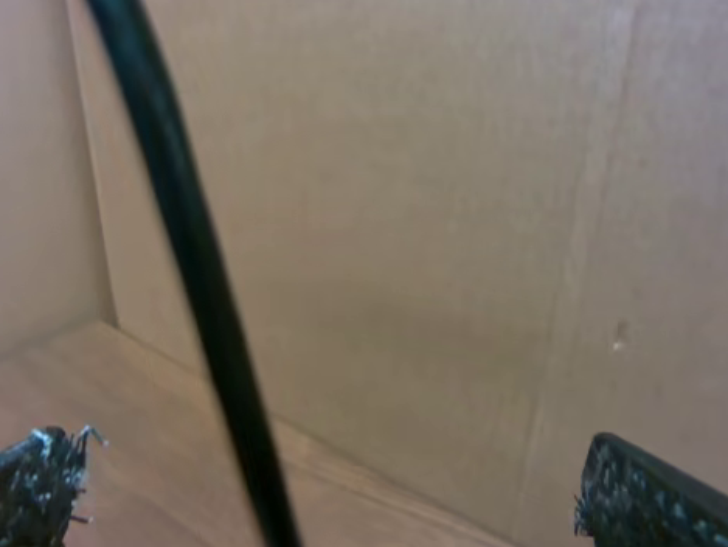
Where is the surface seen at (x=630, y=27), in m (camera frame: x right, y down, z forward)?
(0.154, -0.142, 0.295)

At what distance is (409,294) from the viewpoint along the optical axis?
0.450m

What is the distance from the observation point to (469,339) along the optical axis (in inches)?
16.91

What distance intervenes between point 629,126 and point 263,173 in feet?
1.083

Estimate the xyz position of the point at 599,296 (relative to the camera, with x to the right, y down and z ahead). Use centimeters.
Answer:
(16.4, 1.6, 35.6)

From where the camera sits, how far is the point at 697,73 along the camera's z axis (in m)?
0.285

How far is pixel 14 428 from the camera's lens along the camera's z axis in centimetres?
60.9

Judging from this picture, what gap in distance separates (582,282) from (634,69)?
13.9 cm

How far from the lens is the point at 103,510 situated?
0.494m

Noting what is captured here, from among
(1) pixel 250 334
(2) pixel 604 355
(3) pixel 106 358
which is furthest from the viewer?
(3) pixel 106 358

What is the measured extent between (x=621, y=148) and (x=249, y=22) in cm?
33.8

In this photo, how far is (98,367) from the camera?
738 mm

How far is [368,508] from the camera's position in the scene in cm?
49.8

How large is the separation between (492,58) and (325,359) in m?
0.336

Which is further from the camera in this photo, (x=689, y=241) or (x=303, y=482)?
(x=303, y=482)

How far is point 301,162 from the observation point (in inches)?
18.68

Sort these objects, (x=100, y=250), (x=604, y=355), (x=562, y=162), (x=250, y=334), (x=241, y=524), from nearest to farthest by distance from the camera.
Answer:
(x=562, y=162) → (x=604, y=355) → (x=241, y=524) → (x=250, y=334) → (x=100, y=250)

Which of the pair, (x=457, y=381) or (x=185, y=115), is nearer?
(x=457, y=381)

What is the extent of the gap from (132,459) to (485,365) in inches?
16.16

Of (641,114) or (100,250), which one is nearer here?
(641,114)

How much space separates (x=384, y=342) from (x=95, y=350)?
539mm

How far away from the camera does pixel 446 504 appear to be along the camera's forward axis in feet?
1.645

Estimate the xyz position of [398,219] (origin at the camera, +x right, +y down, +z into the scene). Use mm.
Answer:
(29, -46, 431)
